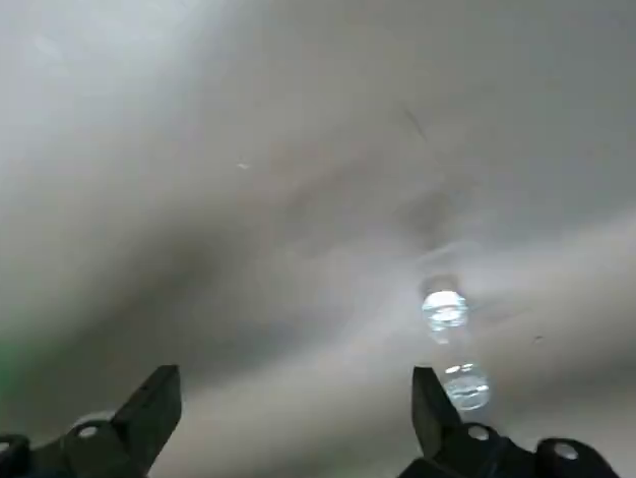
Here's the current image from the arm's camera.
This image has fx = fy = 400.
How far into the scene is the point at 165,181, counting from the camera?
0.218 metres
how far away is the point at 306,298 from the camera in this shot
0.264 metres
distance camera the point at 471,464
0.083 metres
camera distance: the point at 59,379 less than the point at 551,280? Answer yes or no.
no
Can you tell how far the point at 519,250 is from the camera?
0.232 metres
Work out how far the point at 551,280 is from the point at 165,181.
0.238 metres
